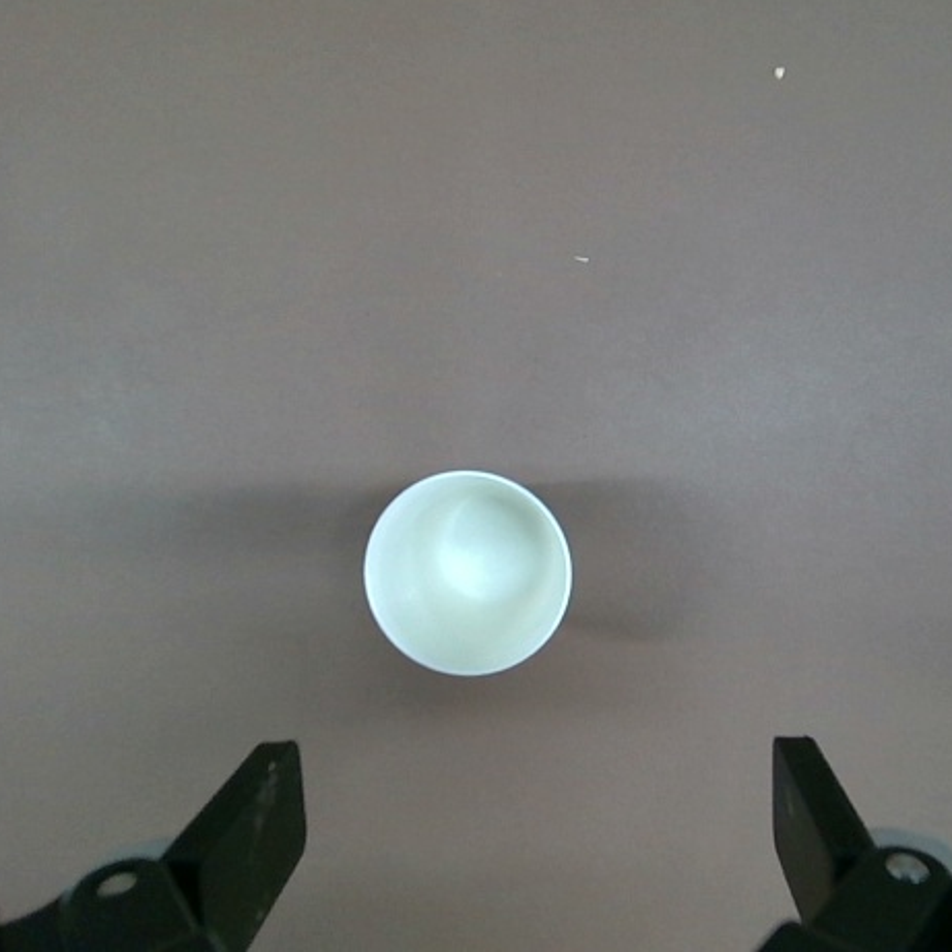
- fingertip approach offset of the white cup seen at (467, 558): 21.0cm.
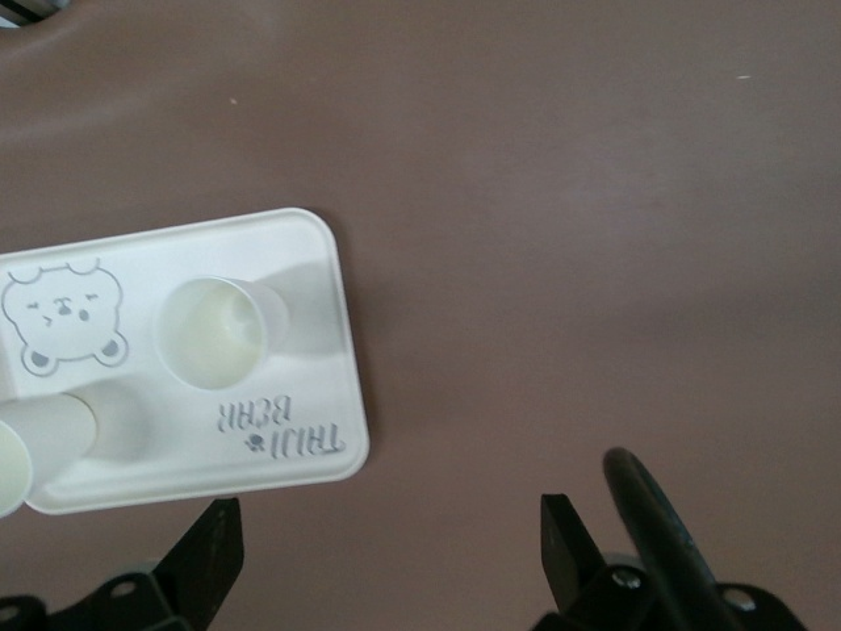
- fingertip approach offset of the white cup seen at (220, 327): 25.6cm.
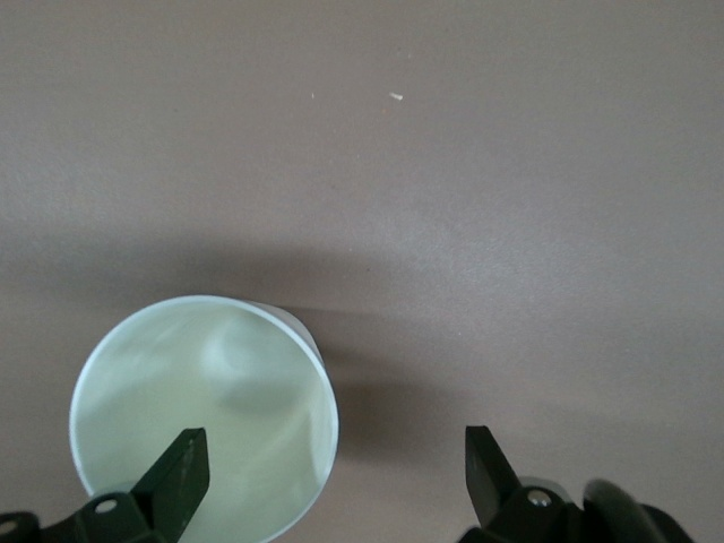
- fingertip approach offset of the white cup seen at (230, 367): 4.2cm.
